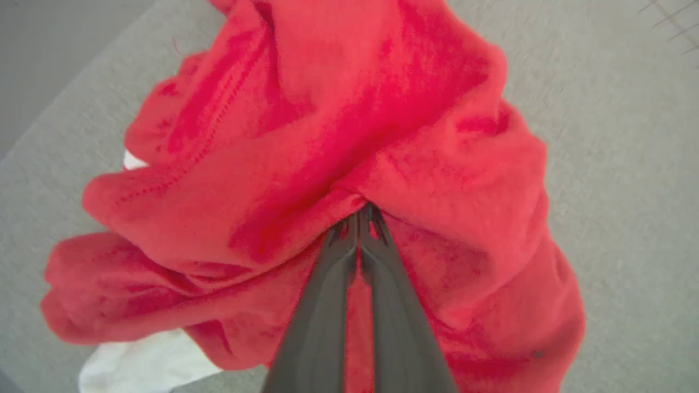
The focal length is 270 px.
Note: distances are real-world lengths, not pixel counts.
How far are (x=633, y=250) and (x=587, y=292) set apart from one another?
0.175 feet

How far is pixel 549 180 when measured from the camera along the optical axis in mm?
178

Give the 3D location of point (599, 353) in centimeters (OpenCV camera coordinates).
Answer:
(15.8, 10.4, 15.7)

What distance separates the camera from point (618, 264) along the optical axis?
172mm

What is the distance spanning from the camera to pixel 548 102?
0.196 metres

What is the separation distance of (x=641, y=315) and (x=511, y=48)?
209mm

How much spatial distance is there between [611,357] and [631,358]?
1.6 centimetres

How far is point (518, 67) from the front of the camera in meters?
0.200

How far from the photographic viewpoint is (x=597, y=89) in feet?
0.689

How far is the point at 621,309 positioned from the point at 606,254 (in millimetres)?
36

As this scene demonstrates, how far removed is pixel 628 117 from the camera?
0.209 meters

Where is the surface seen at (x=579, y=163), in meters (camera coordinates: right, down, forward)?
(0.165, -0.016, 0.186)

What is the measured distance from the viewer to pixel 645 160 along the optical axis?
0.199 meters

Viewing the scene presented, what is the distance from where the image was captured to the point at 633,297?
16.8 centimetres

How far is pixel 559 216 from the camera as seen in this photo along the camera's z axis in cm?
17.3

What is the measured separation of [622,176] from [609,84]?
0.084 meters

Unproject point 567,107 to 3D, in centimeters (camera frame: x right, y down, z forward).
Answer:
(16.7, -6.0, 19.8)

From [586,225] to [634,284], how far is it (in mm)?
53
